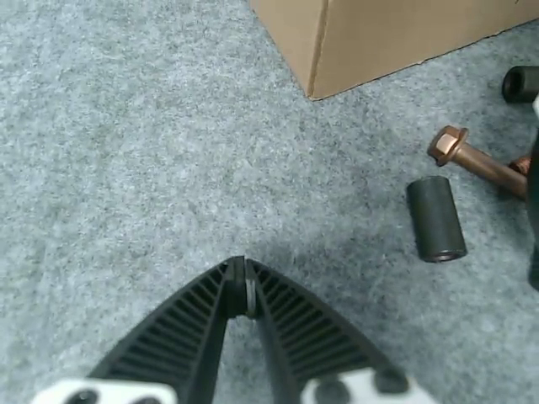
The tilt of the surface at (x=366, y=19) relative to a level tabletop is 89 degrees.
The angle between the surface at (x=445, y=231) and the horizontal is 2 degrees.
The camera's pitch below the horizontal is 68 degrees.
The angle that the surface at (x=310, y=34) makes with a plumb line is 2 degrees.
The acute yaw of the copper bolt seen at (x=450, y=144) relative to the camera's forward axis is 66 degrees.
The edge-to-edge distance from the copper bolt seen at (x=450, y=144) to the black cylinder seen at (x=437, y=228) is 1.3 cm.
